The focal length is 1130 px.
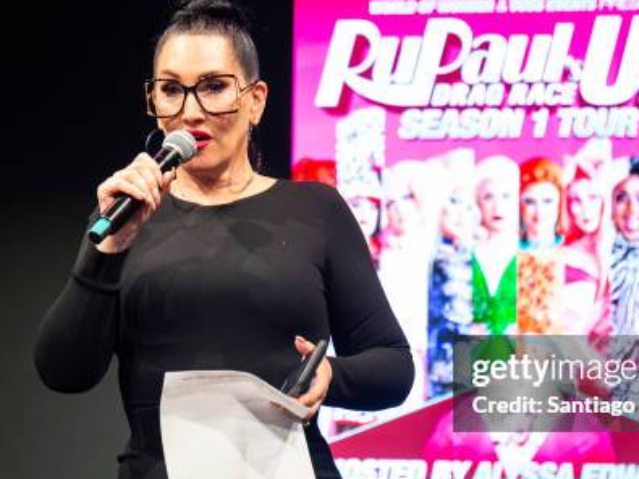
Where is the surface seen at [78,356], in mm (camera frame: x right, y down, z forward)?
(-277, 135, 1301)

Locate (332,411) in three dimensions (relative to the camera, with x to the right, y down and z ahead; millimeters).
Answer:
(41, 553, 3596)

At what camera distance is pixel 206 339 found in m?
1.34

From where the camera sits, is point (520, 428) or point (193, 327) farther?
point (520, 428)

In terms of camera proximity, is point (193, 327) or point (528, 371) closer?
point (193, 327)

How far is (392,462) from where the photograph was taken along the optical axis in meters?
3.58

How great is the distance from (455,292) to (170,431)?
7.69ft

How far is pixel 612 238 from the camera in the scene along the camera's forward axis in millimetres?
3499

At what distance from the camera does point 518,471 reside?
11.6 ft

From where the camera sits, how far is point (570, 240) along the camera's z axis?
3.52 meters

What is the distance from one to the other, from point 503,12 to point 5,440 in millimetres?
2209

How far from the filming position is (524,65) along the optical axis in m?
3.61

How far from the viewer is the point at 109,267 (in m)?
1.27

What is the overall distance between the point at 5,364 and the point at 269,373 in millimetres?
2776

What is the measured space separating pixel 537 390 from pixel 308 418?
2.36 m

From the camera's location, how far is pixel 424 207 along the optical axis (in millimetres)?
3604

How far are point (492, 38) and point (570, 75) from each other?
0.28 m

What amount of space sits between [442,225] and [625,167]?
60cm

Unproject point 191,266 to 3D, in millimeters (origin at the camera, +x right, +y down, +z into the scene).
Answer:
(-154, 32, 1364)

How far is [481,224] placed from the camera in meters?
3.57

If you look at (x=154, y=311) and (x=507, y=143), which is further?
(x=507, y=143)
